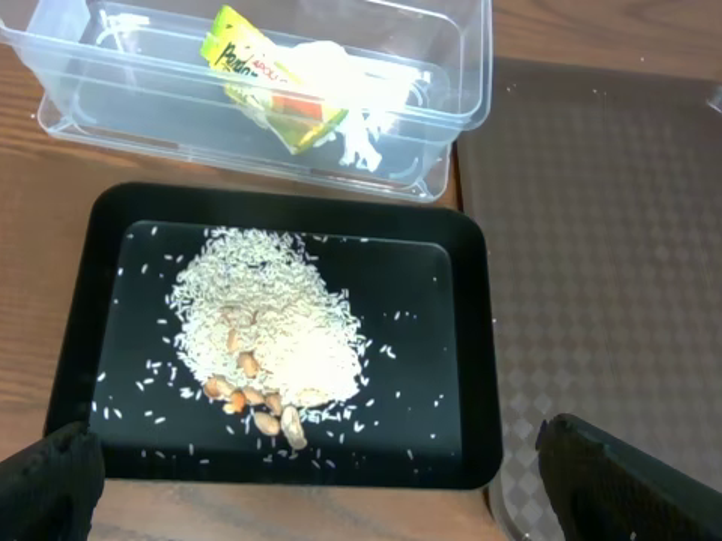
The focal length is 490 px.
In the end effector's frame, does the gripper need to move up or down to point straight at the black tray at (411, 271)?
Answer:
down
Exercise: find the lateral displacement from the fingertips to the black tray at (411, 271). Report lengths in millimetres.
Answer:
72 mm right
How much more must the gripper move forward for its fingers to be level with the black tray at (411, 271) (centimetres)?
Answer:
26.4 cm
